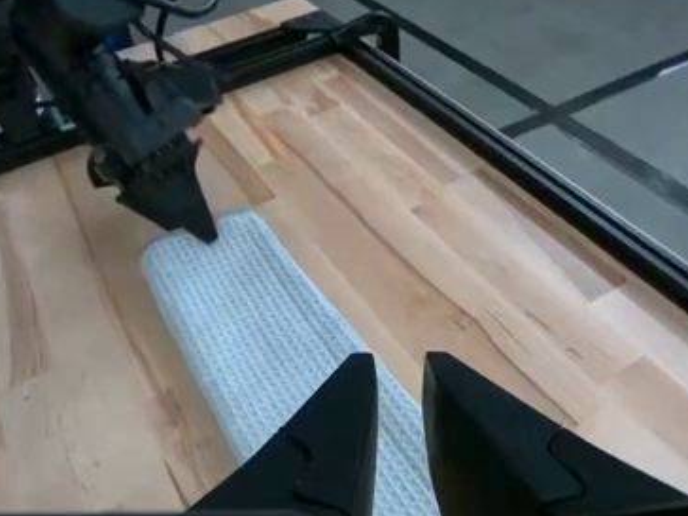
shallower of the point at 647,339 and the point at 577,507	point at 577,507
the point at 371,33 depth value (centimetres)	74
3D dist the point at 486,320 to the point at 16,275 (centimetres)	39
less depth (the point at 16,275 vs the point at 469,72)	point at 16,275
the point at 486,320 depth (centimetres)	45
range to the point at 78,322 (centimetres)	48
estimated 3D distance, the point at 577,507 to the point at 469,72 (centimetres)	253
